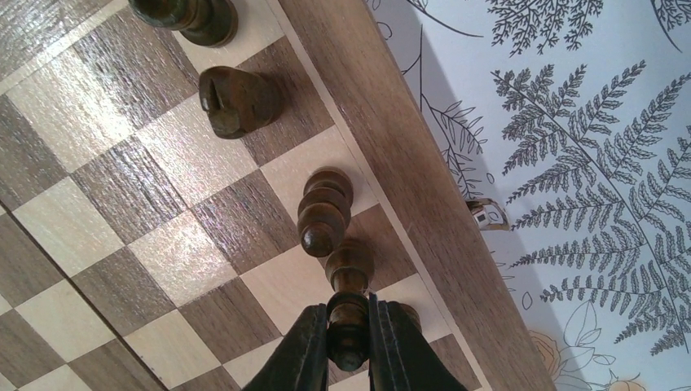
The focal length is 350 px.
Prompt: Which lies at the greater depth: point (473, 56) or point (606, 360)?
Response: Point (606, 360)

Prompt: Relative to the camera, is point (495, 194) farther off than point (187, 163)?
Response: Yes

Prompt: What's the range from the camera to point (522, 158)?
Response: About 139 millimeters

Prompt: I'd like to know the distance between point (187, 163) and point (522, 158).
Response: About 127 millimeters

Prompt: Find the depth of point (232, 150).
Response: About 117 millimeters

Prompt: How far does the camera sit from point (472, 46)?
Response: About 127 millimeters

Prompt: how far between point (473, 56) and point (232, 150)
Response: About 93 millimeters

